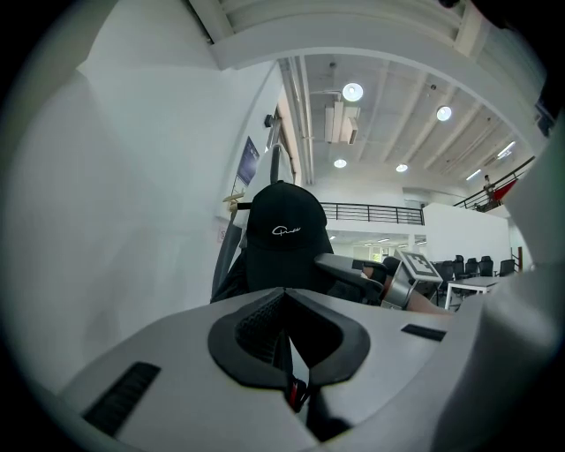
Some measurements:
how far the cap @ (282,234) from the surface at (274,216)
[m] 0.036 metres
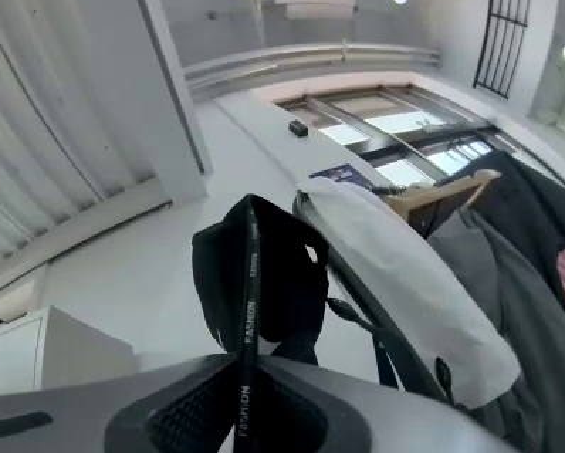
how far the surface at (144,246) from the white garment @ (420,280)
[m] 1.254 metres
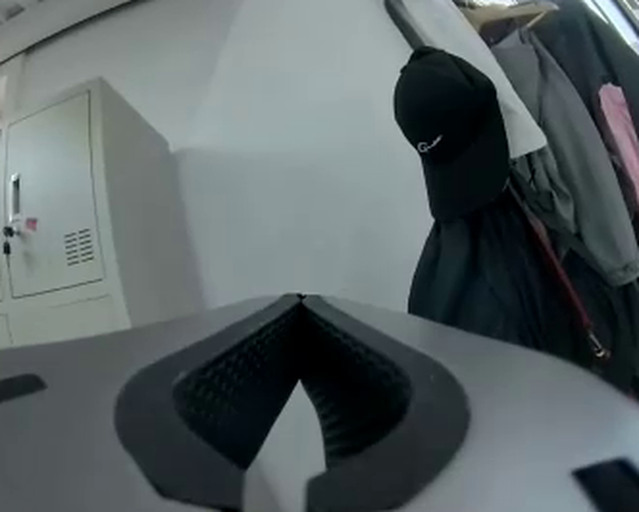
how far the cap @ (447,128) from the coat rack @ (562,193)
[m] 0.345 metres
